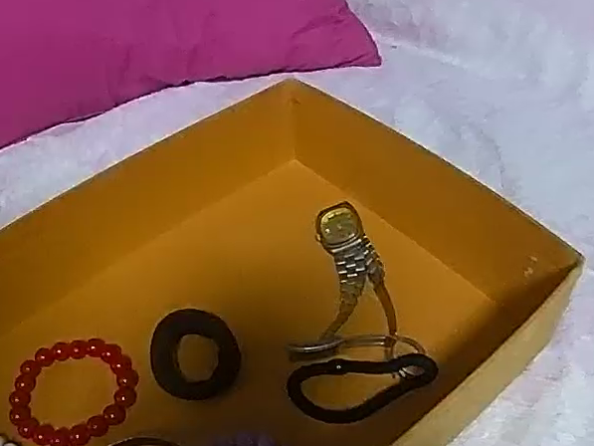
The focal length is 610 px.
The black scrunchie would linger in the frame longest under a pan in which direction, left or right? left
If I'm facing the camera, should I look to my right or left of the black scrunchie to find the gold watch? left
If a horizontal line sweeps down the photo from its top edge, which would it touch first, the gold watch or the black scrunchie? the gold watch
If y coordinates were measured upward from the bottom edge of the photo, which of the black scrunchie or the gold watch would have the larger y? the gold watch
